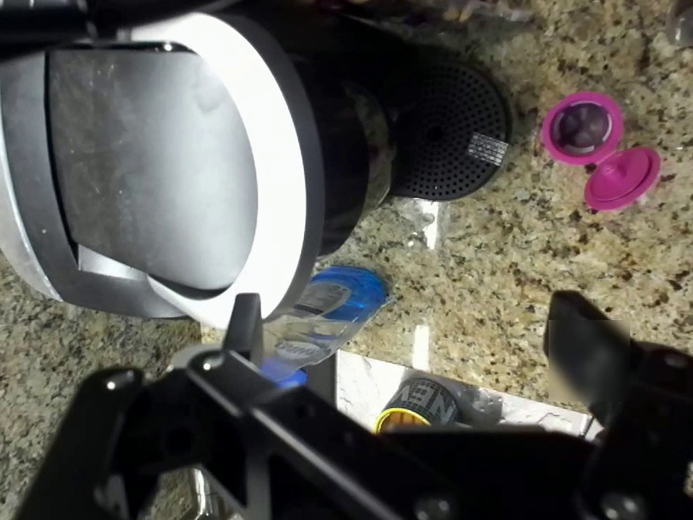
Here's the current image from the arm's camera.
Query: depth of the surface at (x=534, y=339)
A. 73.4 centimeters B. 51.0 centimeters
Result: B. 51.0 centimeters
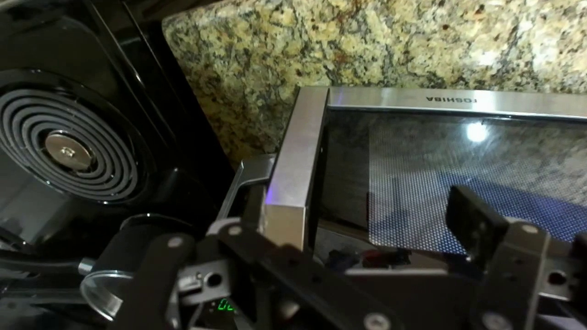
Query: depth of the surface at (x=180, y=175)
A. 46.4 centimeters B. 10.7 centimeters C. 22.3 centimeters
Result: A. 46.4 centimeters
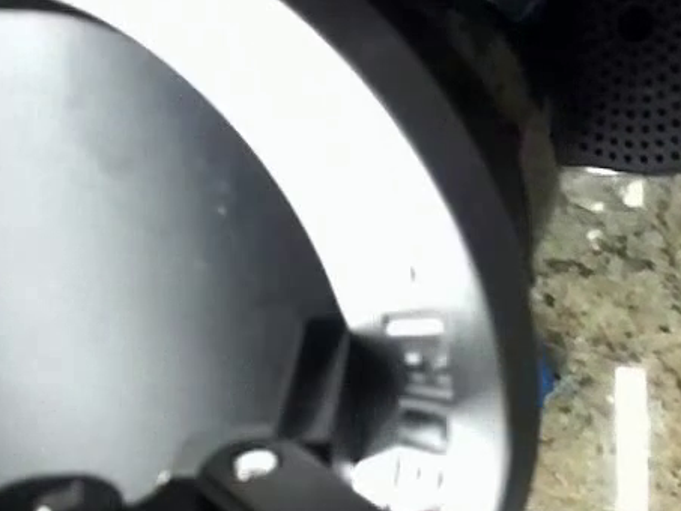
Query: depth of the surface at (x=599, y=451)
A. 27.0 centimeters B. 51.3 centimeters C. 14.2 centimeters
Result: B. 51.3 centimeters
